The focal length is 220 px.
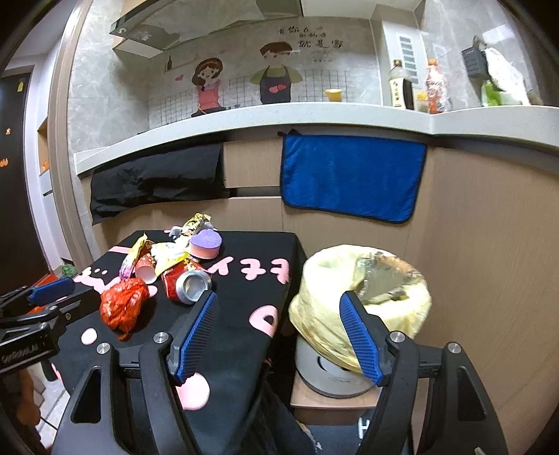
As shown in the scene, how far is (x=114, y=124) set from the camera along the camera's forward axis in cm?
77.6

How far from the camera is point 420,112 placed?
0.366m

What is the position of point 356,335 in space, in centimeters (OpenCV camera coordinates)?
(3.6, 4.5, 8.7)

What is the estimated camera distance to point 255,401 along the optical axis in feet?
0.665

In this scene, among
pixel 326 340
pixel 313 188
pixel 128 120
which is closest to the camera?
pixel 326 340

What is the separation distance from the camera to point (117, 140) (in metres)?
0.835

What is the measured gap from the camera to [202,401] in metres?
0.180

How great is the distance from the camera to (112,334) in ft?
0.847

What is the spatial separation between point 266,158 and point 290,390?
58.6 cm

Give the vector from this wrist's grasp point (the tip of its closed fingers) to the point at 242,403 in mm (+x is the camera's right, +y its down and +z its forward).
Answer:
(-40, 147, 55)

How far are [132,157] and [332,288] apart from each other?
2.335ft

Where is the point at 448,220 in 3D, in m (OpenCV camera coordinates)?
(0.390, -0.039, 0.378)

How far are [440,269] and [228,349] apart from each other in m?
0.489

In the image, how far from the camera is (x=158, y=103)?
98.9cm

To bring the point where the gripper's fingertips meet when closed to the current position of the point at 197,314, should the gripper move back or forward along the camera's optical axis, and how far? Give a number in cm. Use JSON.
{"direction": "back", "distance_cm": 4.1}

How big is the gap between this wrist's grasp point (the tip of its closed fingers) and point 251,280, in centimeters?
27.0

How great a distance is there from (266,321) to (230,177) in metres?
0.394

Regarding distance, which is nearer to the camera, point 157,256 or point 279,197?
point 157,256

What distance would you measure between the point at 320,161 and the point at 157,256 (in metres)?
0.415

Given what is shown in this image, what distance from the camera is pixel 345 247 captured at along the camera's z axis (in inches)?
17.68

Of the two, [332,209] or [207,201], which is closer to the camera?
[332,209]

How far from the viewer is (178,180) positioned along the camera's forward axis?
1.737 ft

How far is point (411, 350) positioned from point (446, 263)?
467 mm

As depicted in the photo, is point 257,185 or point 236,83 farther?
point 236,83

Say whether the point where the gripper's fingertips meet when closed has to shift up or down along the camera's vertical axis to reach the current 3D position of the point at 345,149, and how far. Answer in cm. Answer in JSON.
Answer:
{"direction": "up", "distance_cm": 24.5}

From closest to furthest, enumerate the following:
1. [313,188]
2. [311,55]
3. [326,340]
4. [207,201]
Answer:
[326,340]
[313,188]
[207,201]
[311,55]

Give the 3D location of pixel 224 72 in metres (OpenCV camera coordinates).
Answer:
(-0.289, -0.882, 0.874)
